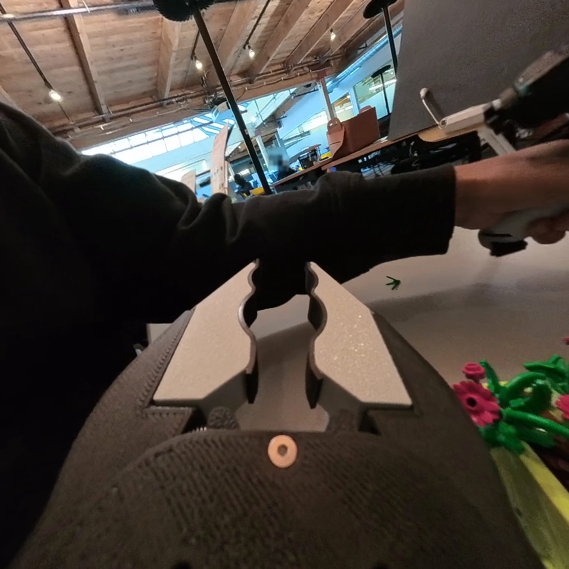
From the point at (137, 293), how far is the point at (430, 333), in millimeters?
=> 300 mm
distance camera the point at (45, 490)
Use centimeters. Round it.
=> 18 cm
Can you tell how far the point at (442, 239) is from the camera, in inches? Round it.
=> 9 in
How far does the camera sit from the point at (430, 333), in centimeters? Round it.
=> 21 cm
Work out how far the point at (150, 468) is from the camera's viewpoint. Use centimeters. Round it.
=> 5 cm
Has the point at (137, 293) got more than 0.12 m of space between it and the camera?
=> yes
